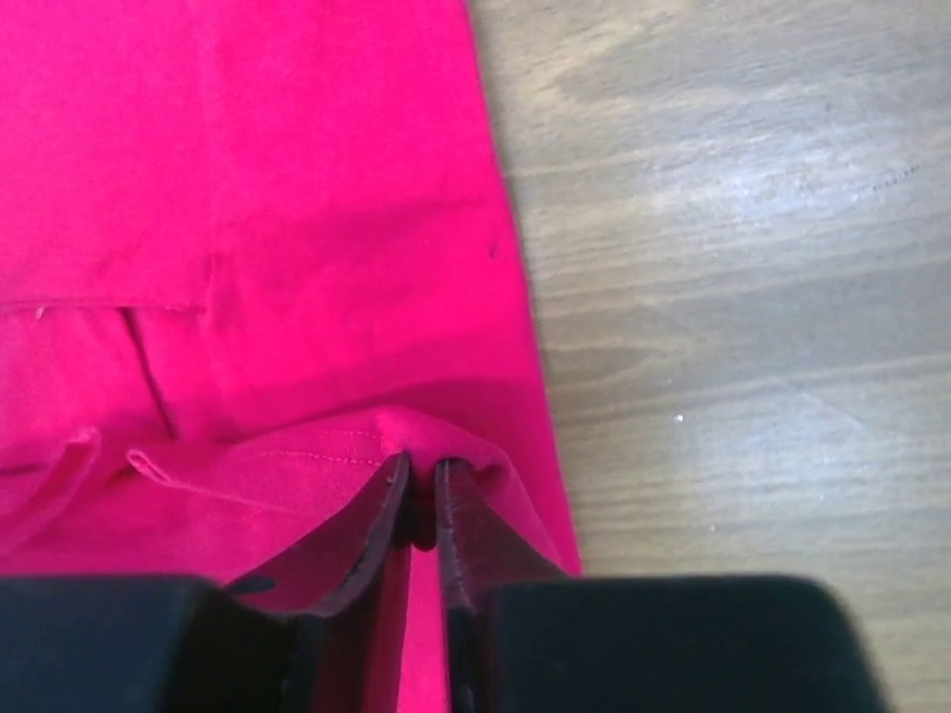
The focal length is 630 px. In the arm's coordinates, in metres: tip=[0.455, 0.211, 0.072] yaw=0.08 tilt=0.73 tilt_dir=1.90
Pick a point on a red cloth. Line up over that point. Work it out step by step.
Red cloth: pixel (229, 277)
Spot straight below the gripper: (428, 462)
Gap right in the picture ≈ -0.062 m
Gap up in the picture ≈ 0.045 m
Picture right, in the arm's axes = (cos(yaw), sin(yaw)) = (cos(0.08), sin(0.08)) = (0.997, 0.080)
Picture up, in the arm's axes = (-sin(yaw), cos(yaw)) = (-0.080, 0.997)
Move = gap right × picture right + gap up × picture up = -0.062 × (0.997, 0.080) + 0.045 × (-0.080, 0.997) = (-0.065, 0.040) m
Target = tip + move = (0.455, 0.211) + (-0.065, 0.040) = (0.390, 0.251) m
Distance to move = √((-0.065)² + 0.040²) = 0.076 m
Lined up before moving (within 0.02 m)? 0.076 ≥ 0.02, so no
